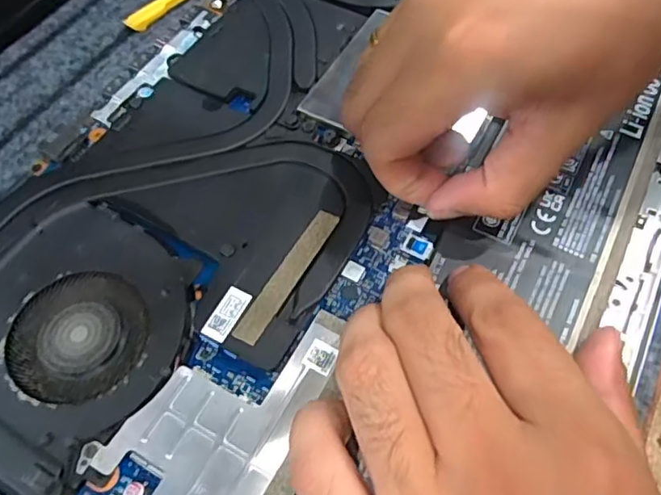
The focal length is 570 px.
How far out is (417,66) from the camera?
6.81 inches

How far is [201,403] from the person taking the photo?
0.624ft

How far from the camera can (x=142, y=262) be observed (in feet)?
0.712

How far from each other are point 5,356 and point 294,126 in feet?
0.464

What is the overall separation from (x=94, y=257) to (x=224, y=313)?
5.6 cm

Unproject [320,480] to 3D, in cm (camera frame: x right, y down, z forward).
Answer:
(-0.2, 5.8, 14.3)

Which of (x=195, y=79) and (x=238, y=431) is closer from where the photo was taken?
(x=238, y=431)

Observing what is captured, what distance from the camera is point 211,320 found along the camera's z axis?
20.4 cm

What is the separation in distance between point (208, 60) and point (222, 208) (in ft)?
0.289

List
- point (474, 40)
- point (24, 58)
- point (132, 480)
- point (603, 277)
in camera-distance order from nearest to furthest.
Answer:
point (474, 40) < point (132, 480) < point (603, 277) < point (24, 58)

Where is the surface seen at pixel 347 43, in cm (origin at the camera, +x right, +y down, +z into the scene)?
(0.8, -10.0, 27.4)

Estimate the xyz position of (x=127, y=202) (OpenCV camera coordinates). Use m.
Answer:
(-0.082, -0.018, 0.231)

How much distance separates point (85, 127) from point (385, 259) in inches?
5.85

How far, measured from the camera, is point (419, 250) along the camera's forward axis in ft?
0.733

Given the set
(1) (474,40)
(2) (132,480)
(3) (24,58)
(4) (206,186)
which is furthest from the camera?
(3) (24,58)

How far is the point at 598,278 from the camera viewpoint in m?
0.210

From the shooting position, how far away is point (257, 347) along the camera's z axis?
19.8 cm

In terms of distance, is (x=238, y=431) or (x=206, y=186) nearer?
(x=238, y=431)

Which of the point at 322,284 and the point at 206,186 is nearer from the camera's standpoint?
the point at 322,284

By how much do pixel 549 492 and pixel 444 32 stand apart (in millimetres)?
123

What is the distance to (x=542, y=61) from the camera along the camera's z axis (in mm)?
159

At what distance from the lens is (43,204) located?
231mm

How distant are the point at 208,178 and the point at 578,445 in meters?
0.168
